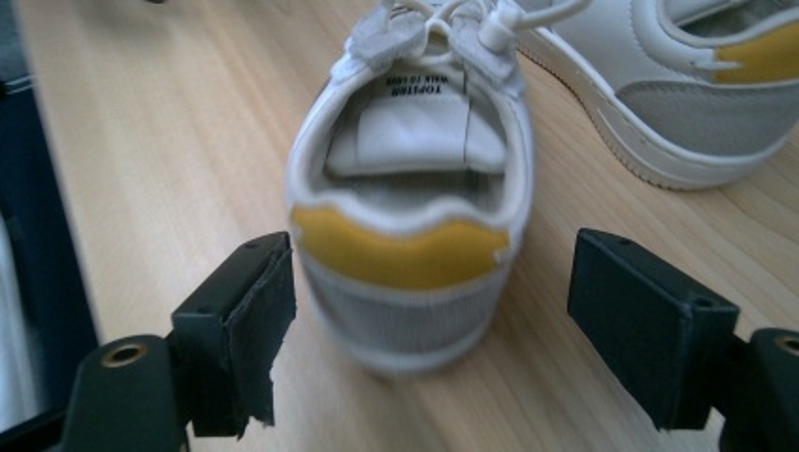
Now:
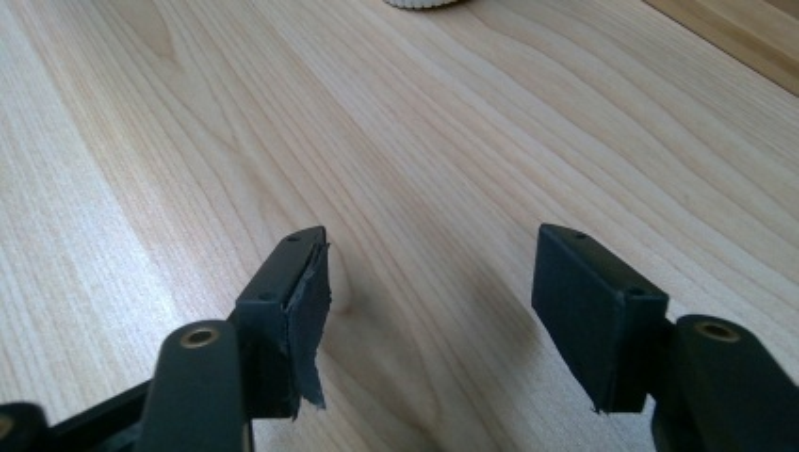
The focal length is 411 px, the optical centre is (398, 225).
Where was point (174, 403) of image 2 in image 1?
on the gripper
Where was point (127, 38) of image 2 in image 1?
hidden
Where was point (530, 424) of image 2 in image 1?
out of view
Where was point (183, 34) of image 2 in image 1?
hidden
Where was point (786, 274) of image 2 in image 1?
out of view
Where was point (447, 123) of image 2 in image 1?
hidden
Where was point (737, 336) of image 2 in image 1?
on the gripper
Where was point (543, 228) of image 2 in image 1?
on the gripper
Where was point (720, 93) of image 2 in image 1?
out of view
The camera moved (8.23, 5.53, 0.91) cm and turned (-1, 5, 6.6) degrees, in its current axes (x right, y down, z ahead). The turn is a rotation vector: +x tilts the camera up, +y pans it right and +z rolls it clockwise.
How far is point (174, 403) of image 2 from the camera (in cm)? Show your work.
In image 1: it moves with the camera, so can't triangulate
Depth by eye ≈ 5.1 cm
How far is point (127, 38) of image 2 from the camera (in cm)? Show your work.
In image 1: hidden, so can't triangulate
Depth by eye ≈ 15.8 cm
